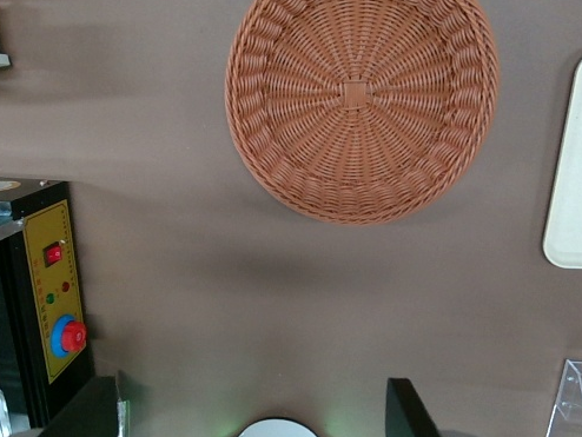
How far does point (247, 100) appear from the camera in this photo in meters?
0.535

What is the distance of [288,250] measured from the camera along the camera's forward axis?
61.8 cm

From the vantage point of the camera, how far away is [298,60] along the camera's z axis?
0.538 m

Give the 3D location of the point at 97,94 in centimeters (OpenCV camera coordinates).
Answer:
(-24.7, -15.7, 58.6)

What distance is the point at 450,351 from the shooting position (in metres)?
0.636

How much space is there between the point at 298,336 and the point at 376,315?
11.6 cm

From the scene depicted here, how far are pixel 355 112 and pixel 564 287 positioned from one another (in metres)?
0.358

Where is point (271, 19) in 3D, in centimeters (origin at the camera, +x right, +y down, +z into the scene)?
(-2.1, -21.6, 50.4)

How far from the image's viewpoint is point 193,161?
0.598m

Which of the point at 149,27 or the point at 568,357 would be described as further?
the point at 568,357

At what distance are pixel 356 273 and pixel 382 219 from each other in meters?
0.110

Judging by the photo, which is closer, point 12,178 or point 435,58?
point 435,58

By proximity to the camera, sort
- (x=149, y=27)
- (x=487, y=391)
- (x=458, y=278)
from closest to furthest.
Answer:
(x=149, y=27), (x=458, y=278), (x=487, y=391)

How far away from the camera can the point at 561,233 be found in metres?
0.571

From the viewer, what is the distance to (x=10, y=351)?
0.552m

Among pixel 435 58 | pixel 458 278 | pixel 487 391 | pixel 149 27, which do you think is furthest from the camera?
pixel 487 391

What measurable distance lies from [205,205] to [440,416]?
0.464 metres

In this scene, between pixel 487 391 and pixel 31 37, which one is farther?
pixel 487 391

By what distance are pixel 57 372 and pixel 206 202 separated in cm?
30.8

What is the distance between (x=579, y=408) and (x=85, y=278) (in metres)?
0.737

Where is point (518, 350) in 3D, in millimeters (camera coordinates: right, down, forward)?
(316, 183, 624)

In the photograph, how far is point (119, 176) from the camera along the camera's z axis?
61.4 centimetres

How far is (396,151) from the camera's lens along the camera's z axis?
553 mm
